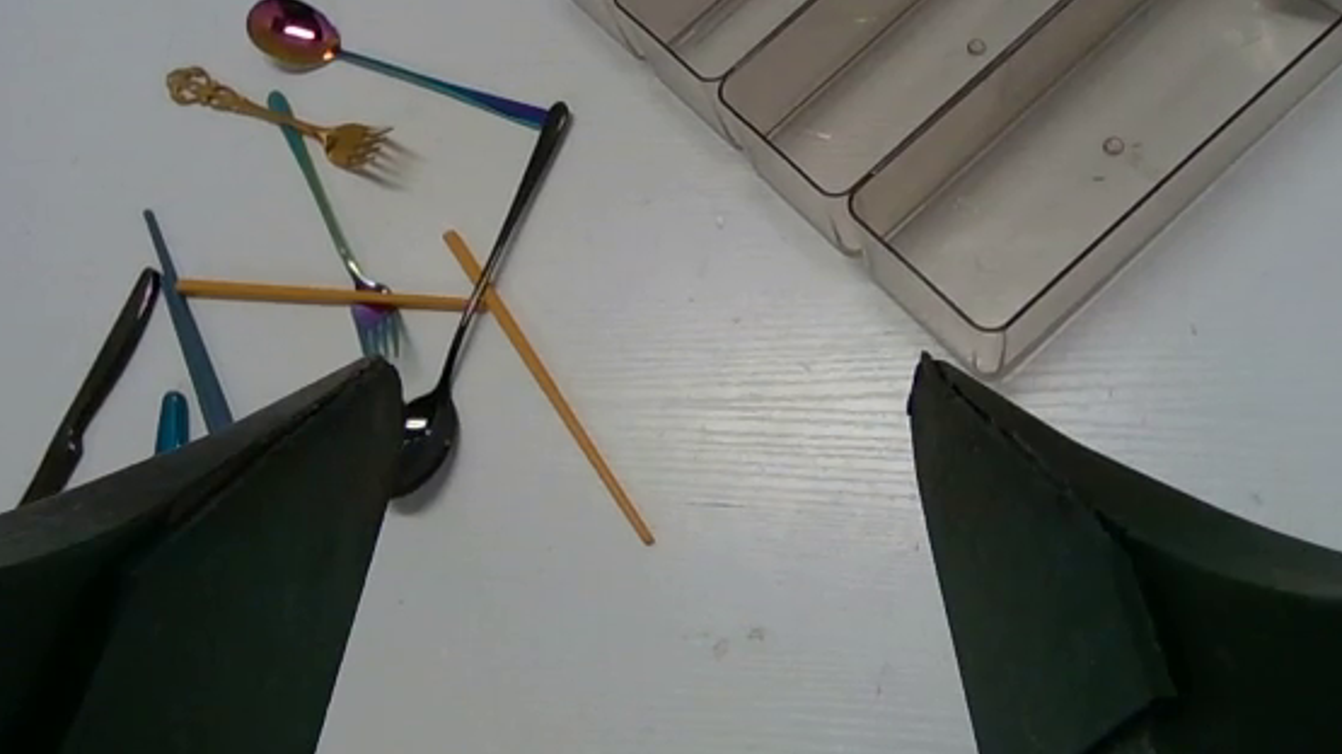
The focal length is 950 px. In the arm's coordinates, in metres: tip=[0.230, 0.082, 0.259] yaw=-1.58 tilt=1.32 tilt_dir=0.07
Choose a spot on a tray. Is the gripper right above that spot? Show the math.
Tray: pixel (1057, 199)
Where the gripper would land: (859, 569)
Offset right in the image ≈ 0.094 m
Offset up in the image ≈ 0.147 m
Image right, in the arm's axes = (cos(yaw), sin(yaw)) = (cos(-1.58), sin(-1.58)) = (-0.009, -1.000)
Image up, in the arm's axes = (-sin(yaw), cos(yaw)) = (1.000, -0.009)
Move = offset right × image right + offset up × image up = 0.094 × (-0.009, -1.000) + 0.147 × (1.000, -0.009) = (0.146, -0.095) m
Target = tip + move = (0.230, 0.082) + (0.146, -0.095) = (0.376, -0.013) m
Distance to move = √(0.146² + (-0.095)²) = 0.174 m
Lined up (within 0.02 m)? 0.174 ≥ 0.02, so no
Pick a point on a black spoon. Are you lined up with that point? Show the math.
Black spoon: pixel (426, 443)
Where the gripper would land: (859, 569)
Offset right in the image ≈ -0.187 m
Offset up in the image ≈ 0.057 m
Image right, in the arm's axes = (cos(yaw), sin(yaw)) = (cos(-1.58), sin(-1.58)) = (-0.009, -1.000)
Image up, in the arm's axes = (-sin(yaw), cos(yaw)) = (1.000, -0.009)
Move = offset right × image right + offset up × image up = -0.187 × (-0.009, -1.000) + 0.057 × (1.000, -0.009) = (0.059, 0.186) m
Target = tip + move = (0.230, 0.082) + (0.059, 0.186) = (0.289, 0.268) m
Distance to move = √(0.059² + 0.186²) = 0.195 m
Lined up (within 0.02 m)? 0.195 ≥ 0.02, so no
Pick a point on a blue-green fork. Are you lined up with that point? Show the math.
Blue-green fork: pixel (320, 199)
Where the gripper would land: (859, 569)
Offset right in the image ≈ -0.275 m
Offset up in the image ≈ 0.198 m
Image right, in the arm's axes = (cos(yaw), sin(yaw)) = (cos(-1.58), sin(-1.58)) = (-0.009, -1.000)
Image up, in the arm's axes = (-sin(yaw), cos(yaw)) = (1.000, -0.009)
Move = offset right × image right + offset up × image up = -0.275 × (-0.009, -1.000) + 0.198 × (1.000, -0.009) = (0.200, 0.273) m
Target = tip + move = (0.230, 0.082) + (0.200, 0.273) = (0.430, 0.355) m
Distance to move = √(0.200² + 0.273²) = 0.338 m
Lined up (within 0.02 m)? 0.338 ≥ 0.02, so no
